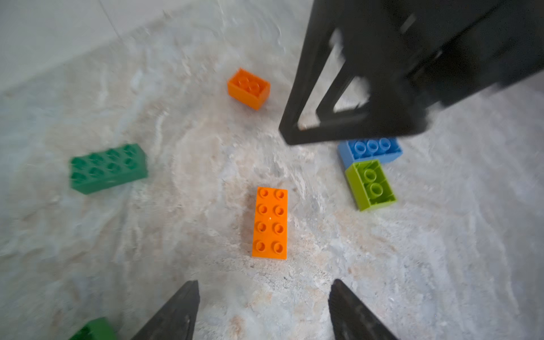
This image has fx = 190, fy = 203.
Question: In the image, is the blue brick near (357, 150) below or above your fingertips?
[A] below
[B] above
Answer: [B]

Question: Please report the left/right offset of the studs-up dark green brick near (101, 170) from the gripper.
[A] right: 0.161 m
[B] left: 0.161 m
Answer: [B]

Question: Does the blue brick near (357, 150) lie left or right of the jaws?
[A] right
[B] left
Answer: [A]

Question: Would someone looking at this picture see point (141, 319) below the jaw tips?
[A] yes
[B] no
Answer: [A]

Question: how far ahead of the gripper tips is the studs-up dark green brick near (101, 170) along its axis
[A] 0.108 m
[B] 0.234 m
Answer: [A]

